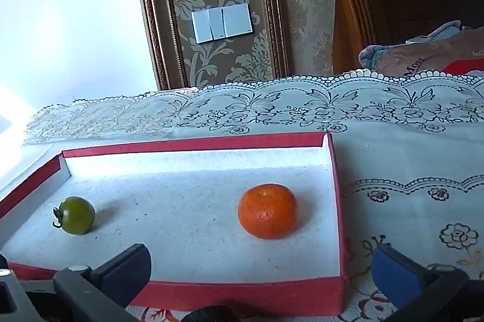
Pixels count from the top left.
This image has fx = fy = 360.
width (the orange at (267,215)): 41 millimeters.
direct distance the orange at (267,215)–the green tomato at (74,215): 168 millimeters.
